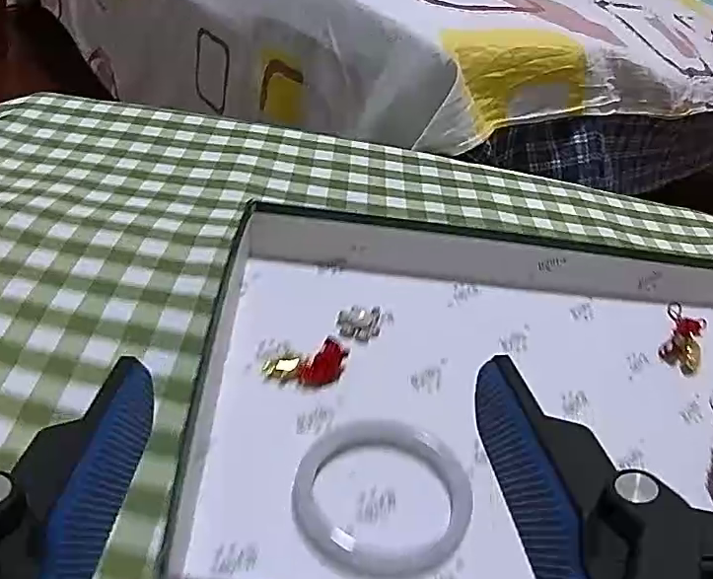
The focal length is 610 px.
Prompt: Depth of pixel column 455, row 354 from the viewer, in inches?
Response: 11.8

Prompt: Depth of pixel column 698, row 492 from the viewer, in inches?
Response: 9.8

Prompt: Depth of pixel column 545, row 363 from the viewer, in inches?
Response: 12.0

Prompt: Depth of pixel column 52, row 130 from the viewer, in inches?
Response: 17.4

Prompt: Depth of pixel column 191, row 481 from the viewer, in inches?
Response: 8.1

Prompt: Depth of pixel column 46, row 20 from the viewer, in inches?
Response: 77.2

